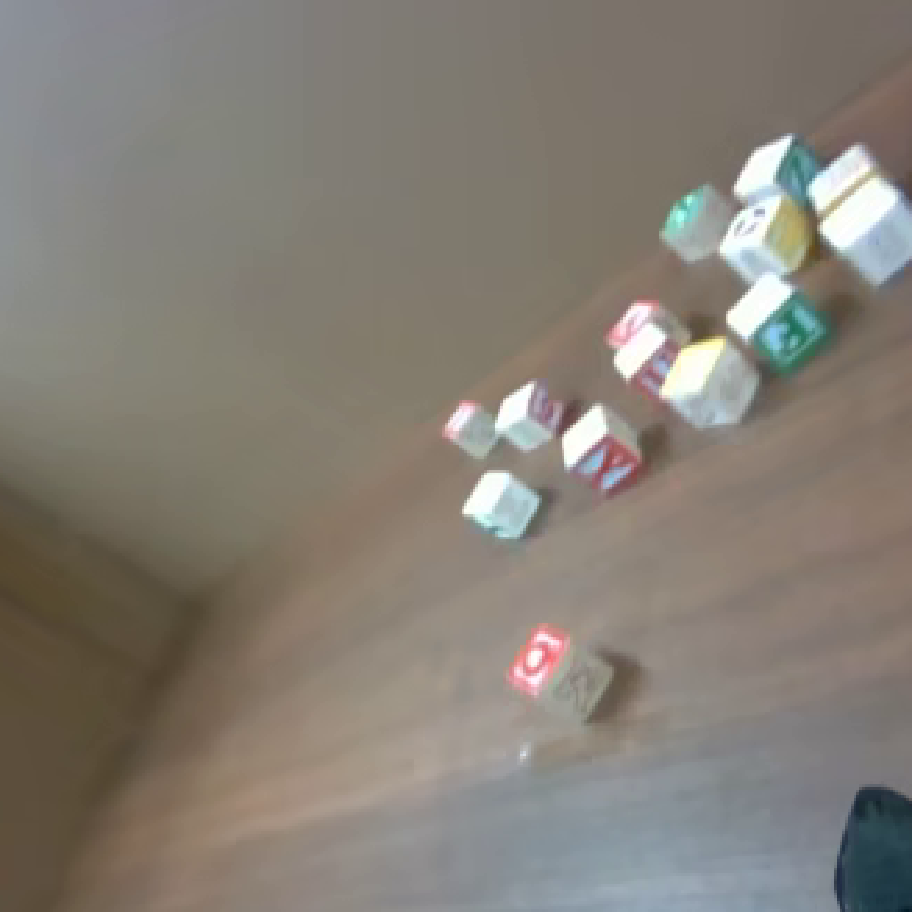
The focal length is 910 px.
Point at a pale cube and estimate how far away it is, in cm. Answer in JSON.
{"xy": [713, 385], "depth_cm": 43.0}
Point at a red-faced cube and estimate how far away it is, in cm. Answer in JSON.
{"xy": [601, 454], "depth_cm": 48.3}
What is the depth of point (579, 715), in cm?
40.5
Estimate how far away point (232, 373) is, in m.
0.830
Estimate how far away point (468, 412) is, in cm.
65.2
